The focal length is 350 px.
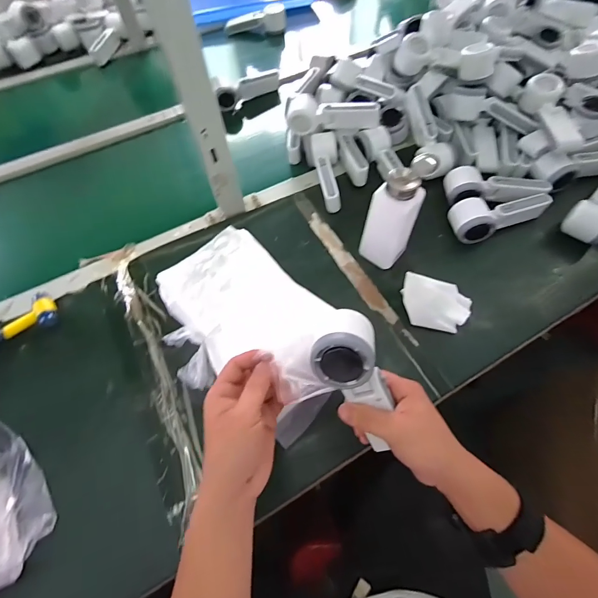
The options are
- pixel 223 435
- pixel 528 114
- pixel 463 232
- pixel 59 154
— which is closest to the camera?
pixel 223 435

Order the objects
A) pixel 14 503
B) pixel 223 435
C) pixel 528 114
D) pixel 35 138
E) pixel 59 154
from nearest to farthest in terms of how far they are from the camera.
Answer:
1. pixel 223 435
2. pixel 14 503
3. pixel 528 114
4. pixel 59 154
5. pixel 35 138

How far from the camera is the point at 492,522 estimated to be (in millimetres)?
342

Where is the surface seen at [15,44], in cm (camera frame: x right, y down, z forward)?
(-70.5, -63.9, 83.1)

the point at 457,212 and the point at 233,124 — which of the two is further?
the point at 233,124

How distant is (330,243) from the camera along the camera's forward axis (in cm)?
57.9

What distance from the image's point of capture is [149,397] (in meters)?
0.489

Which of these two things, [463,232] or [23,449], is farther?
[463,232]

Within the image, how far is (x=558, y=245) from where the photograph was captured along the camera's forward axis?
58.8 centimetres

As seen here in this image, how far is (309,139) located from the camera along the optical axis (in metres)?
0.636

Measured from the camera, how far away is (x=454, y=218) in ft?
1.856

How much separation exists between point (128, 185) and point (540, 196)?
3.243 feet

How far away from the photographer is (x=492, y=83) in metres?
0.630

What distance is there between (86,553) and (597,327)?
1.333 m

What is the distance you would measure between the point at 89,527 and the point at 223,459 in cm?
37.4

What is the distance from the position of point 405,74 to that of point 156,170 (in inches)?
27.99

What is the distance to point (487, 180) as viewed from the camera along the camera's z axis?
1.903 ft

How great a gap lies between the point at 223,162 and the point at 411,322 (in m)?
0.358

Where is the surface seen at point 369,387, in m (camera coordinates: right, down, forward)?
(0.070, 0.083, 0.356)

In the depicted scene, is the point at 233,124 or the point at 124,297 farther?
the point at 233,124

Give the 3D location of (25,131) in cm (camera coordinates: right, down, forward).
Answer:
(-104.7, -65.3, 131.5)

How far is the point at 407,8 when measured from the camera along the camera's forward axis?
1.118 m

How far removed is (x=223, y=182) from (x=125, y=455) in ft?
1.541
